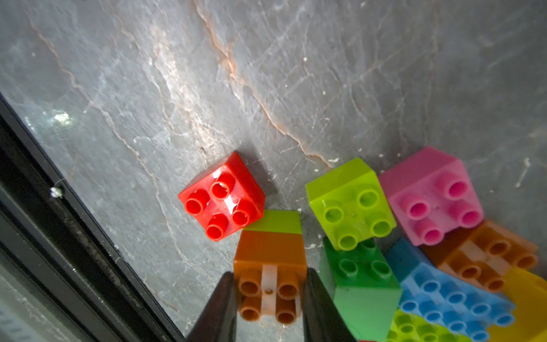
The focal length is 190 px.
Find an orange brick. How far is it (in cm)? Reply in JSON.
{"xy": [479, 253], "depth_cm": 9.3}
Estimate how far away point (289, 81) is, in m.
0.090
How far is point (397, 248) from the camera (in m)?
0.116
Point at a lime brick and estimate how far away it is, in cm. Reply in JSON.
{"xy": [278, 221], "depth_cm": 10.6}
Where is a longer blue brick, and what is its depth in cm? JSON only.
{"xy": [453, 304], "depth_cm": 10.1}
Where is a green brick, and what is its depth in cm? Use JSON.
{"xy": [346, 197], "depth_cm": 8.8}
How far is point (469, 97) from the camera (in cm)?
8.7
